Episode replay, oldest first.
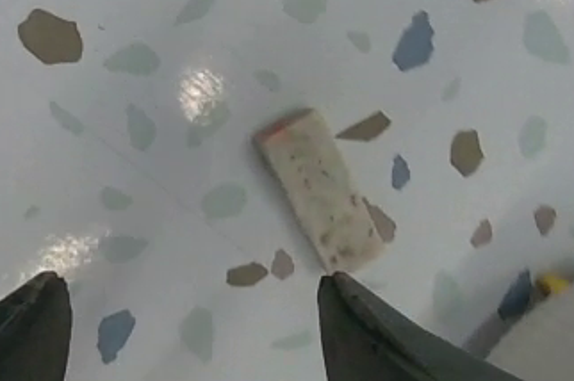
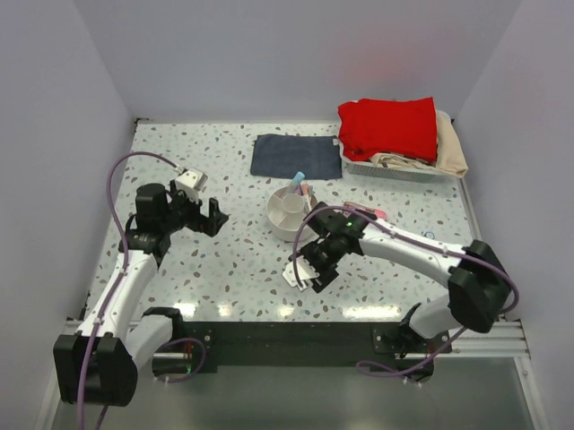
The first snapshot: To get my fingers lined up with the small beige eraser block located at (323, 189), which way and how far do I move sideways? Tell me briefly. About 4.0 cm to the right, I think.
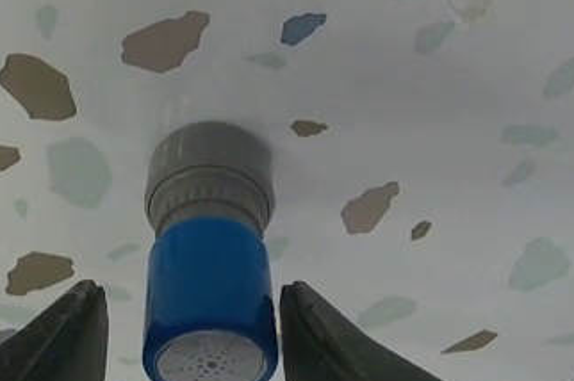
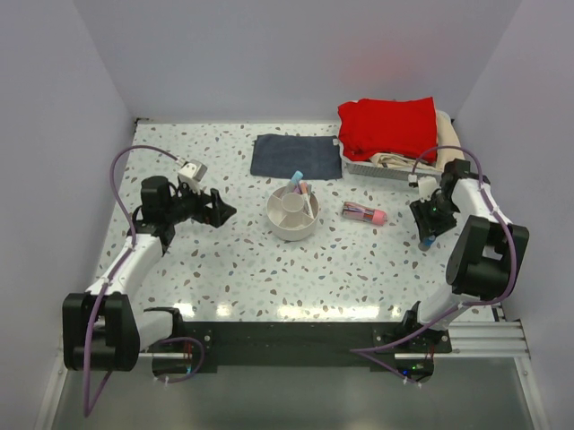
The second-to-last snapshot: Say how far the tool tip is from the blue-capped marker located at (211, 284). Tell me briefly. Close to 1.6 cm.
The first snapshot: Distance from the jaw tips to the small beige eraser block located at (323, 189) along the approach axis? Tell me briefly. 6.1 cm in the pointing direction.
